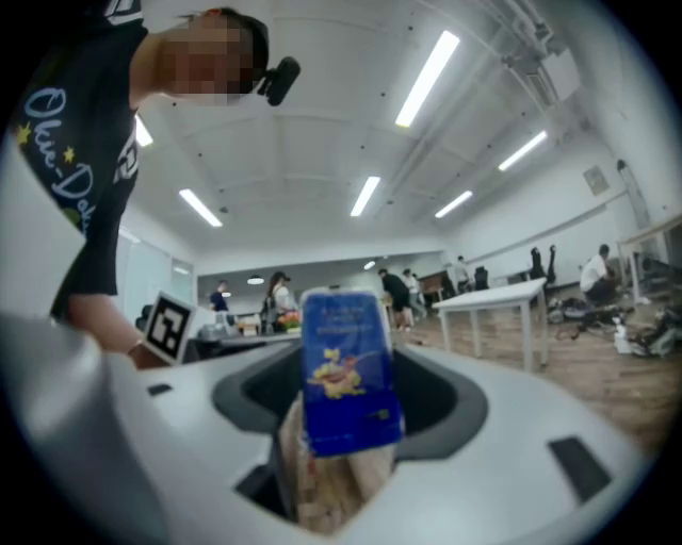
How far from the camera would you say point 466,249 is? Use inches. Around 179.0 inches
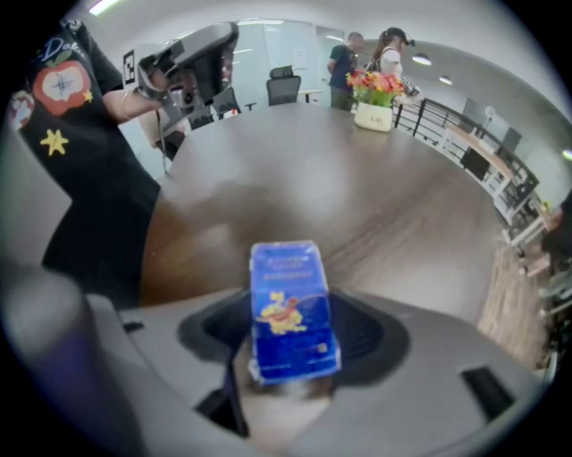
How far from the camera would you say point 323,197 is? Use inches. Around 7.5 inches
